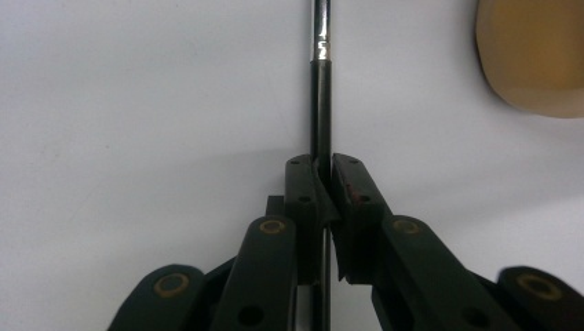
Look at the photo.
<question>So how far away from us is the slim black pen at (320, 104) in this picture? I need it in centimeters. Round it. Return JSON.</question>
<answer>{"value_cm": 11}</answer>
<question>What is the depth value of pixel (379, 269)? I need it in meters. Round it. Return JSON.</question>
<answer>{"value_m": 0.07}</answer>
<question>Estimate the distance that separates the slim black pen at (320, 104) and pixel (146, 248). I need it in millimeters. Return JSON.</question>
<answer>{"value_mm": 82}</answer>
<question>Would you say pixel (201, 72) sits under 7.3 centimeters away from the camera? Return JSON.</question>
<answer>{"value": false}</answer>
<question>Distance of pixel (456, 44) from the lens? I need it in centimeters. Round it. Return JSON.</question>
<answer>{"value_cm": 11}</answer>
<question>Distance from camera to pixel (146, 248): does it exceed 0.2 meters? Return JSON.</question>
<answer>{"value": false}</answer>
